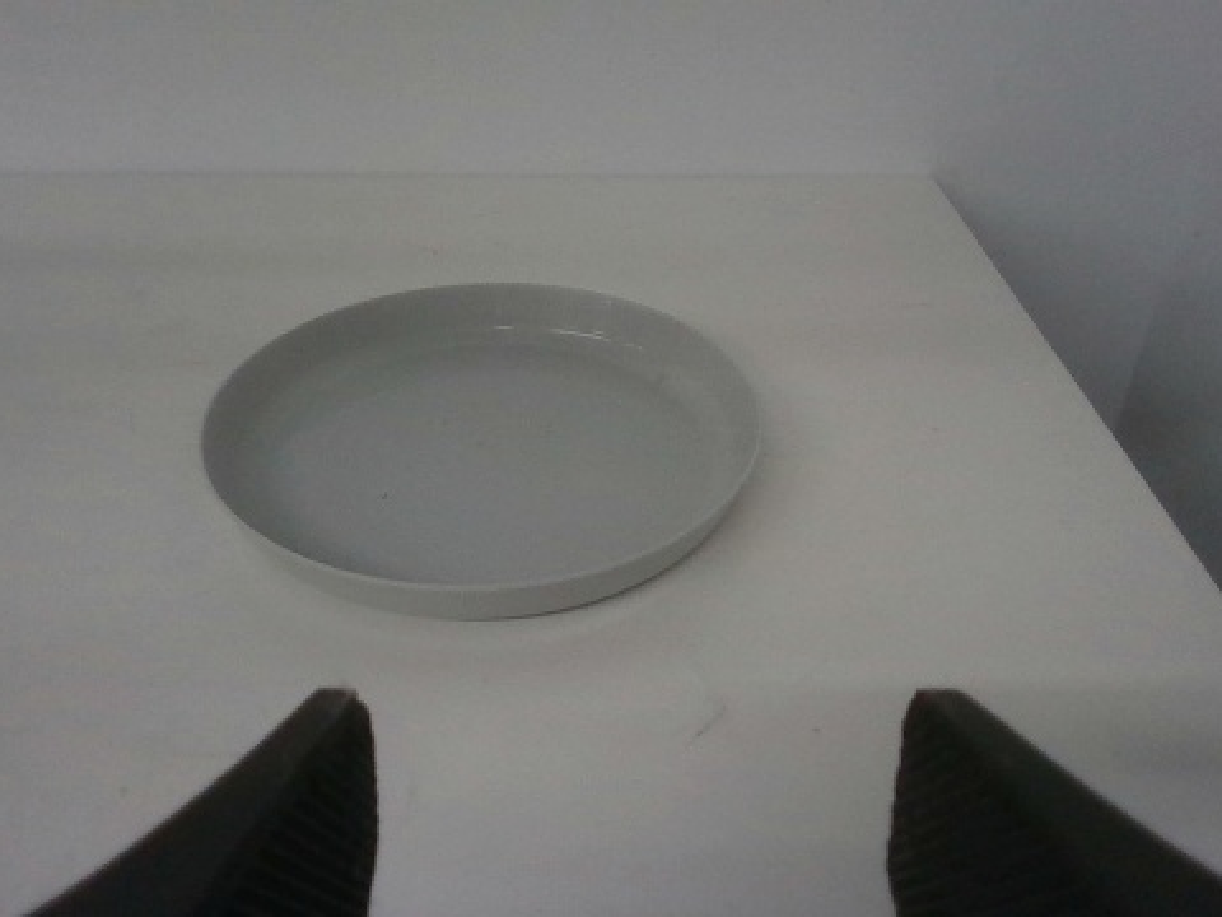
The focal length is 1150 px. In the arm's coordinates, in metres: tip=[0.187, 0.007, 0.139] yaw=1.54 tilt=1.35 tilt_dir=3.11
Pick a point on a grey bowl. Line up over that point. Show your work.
Grey bowl: at (484, 439)
Where the gripper would land: below the picture
Offset right in the picture ~ -0.041 m
Offset up in the picture ~ 0.267 m
Picture right, in the arm's axes = (cos(yaw), sin(yaw)) = (cos(1.54), sin(1.54)) = (0.031, 1.000)
Picture up, in the arm's axes = (-sin(yaw), cos(yaw)) = (-1.000, 0.031)
Move = offset right * picture right + offset up * picture up = -0.041 * (0.031, 1.000) + 0.267 * (-1.000, 0.031) = (-0.268, -0.033) m
Goal = tip + move = (0.187, 0.007) + (-0.268, -0.033) = (-0.081, -0.026) m
Distance to move = sqrt((-0.268)**2 + (-0.033)**2) = 0.270 m
Lined up to begin with (within 0.02 m)? 0.270 >= 0.02, so no
